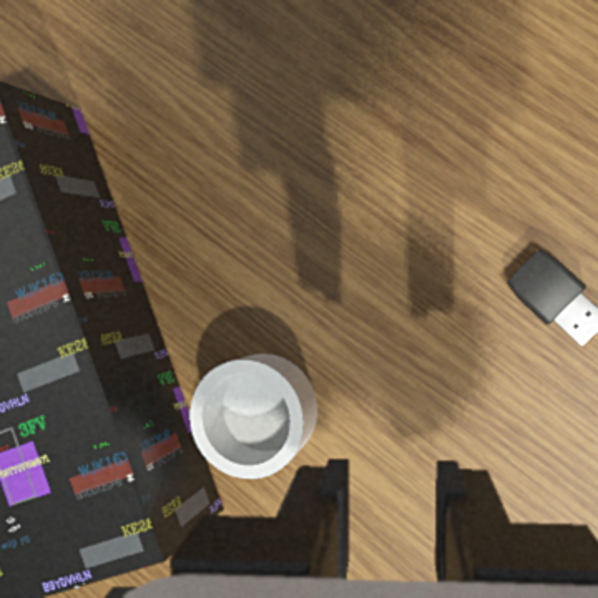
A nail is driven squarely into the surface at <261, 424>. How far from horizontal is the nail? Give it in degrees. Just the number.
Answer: 90
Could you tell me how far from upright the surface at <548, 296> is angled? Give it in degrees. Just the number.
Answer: 90
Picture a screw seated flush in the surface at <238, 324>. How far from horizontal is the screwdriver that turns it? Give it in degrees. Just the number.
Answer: 90
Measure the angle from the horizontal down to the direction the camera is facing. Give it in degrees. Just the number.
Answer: 72
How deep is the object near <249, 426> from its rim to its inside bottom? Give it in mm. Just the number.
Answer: 16
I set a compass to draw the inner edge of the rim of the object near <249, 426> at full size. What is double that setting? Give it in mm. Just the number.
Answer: 31
